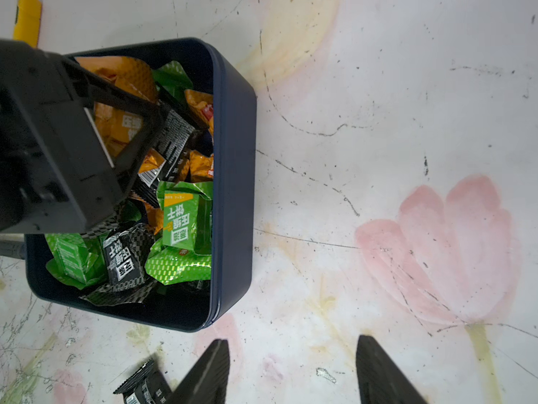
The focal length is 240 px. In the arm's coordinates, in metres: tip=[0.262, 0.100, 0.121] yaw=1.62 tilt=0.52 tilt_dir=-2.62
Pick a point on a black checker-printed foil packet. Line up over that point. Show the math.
Black checker-printed foil packet: pixel (145, 390)
Where the gripper would land: (325, 278)
Gap right in the picture ≈ -0.173 m
Gap up in the picture ≈ -0.112 m
Picture right, in the arm's axes = (cos(yaw), sin(yaw)) = (cos(1.62), sin(1.62)) = (-0.049, 0.999)
Picture up, in the arm's axes = (-sin(yaw), cos(yaw)) = (-0.999, -0.049)
Move = gap right × picture right + gap up × picture up = -0.173 × (-0.049, 0.999) + (-0.112) × (-0.999, -0.049) = (0.120, -0.167) m
Goal = tip + move = (0.262, 0.100) + (0.120, -0.167) = (0.382, -0.067) m
Length of the move = √(0.120² + (-0.167)²) = 0.206 m
Lined up already (within 0.02 m)? 0.206 ≥ 0.02, so no
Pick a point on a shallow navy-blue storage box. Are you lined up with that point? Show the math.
Shallow navy-blue storage box: pixel (184, 311)
Where the gripper would land: (325, 278)
Gap right in the picture ≈ -0.107 m
Gap up in the picture ≈ -0.023 m
Picture right, in the arm's axes = (cos(yaw), sin(yaw)) = (cos(1.62), sin(1.62)) = (-0.049, 0.999)
Picture up, in the arm's axes = (-sin(yaw), cos(yaw)) = (-0.999, -0.049)
Move = gap right × picture right + gap up × picture up = -0.107 × (-0.049, 0.999) + (-0.023) × (-0.999, -0.049) = (0.028, -0.106) m
Goal = tip + move = (0.262, 0.100) + (0.028, -0.106) = (0.290, -0.006) m
Length of the move = √(0.028² + (-0.106)²) = 0.110 m
Lined up (within 0.02 m)? 0.110 ≥ 0.02, so no
